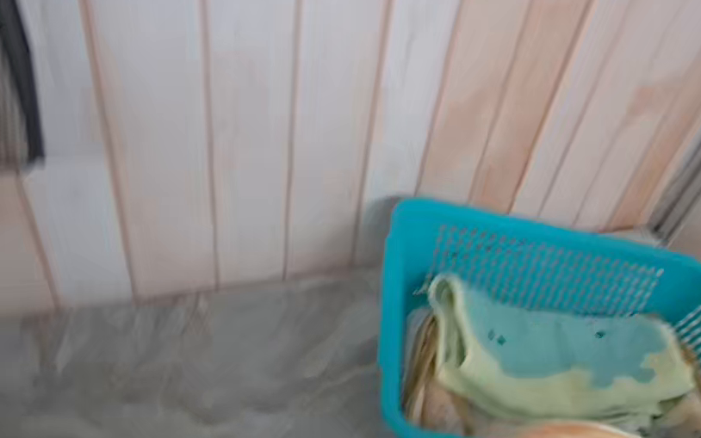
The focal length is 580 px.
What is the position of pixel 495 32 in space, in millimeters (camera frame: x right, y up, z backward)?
(134, 152, -552)

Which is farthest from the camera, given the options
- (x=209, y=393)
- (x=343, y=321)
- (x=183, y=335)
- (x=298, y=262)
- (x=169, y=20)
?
(x=298, y=262)

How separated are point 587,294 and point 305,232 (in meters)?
0.307

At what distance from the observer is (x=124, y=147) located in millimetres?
496

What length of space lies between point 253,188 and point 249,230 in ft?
0.150

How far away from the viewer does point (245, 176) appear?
0.549m

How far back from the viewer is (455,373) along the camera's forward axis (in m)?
0.480

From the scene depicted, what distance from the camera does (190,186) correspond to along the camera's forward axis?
53.6cm

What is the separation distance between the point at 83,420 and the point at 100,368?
48 millimetres

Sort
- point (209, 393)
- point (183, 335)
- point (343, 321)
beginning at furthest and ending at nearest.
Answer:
point (343, 321), point (183, 335), point (209, 393)

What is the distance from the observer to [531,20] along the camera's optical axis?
0.558 metres

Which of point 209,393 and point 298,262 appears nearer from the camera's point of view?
point 209,393

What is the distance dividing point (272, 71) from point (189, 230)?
158mm

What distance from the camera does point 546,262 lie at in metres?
0.590

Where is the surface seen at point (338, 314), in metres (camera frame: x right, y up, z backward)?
(-0.012, -0.095, -0.594)

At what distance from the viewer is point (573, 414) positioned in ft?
1.643

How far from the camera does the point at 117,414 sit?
19.13 inches

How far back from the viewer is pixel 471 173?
0.646m

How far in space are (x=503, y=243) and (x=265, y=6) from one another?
291 millimetres

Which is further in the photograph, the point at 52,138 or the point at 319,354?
the point at 319,354

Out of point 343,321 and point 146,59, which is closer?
point 146,59

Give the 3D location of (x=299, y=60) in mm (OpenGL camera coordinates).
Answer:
(-38, 112, -505)

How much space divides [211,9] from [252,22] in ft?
0.099
